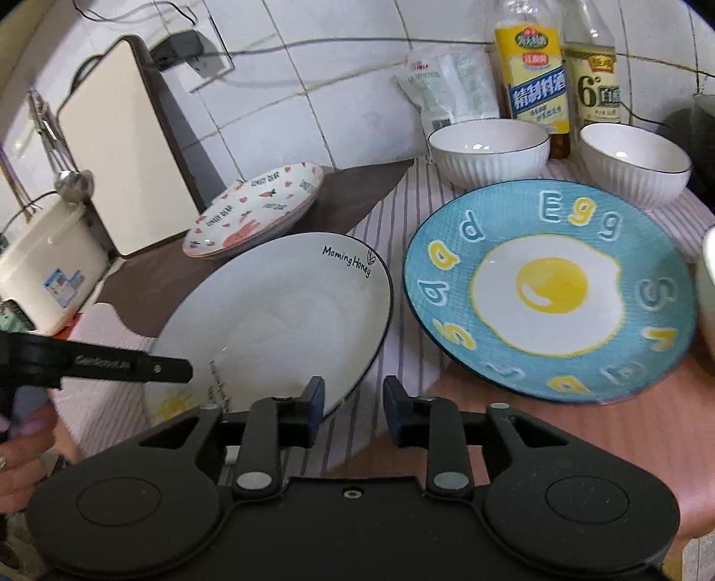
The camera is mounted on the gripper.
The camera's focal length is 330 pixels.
(1) Along the viewing direction, how far away is the surface at x=151, y=285?
Solution: Roughly 16.4in.
(2) Distance of the surface at x=576, y=340 from camera < 4in?
Solution: no
(3) In this picture, how far from the camera is the surface at x=419, y=520?
Solution: Around 1.8in.
(4) How far away from the viewer does the tiled wall at x=357, y=90 sit?
Solution: About 14.3in.
(5) Figure out the depth difference between the surface at x=161, y=221 and the closer surface at x=397, y=297
Solution: Roughly 9.8in farther from the camera.
(6) With the blue egg plate at x=549, y=291 as zero, what's the depth of the surface at x=231, y=271?
Solution: It's 2.2in farther away.
(7) What is the depth value of the bottles at x=536, y=67?
Solution: Roughly 9.5in.
